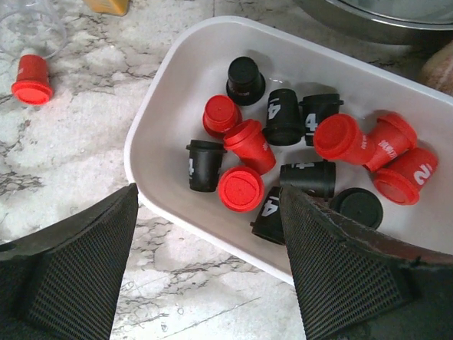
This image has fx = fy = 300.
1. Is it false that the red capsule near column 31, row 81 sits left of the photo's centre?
no
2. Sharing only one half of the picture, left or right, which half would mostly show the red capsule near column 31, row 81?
left
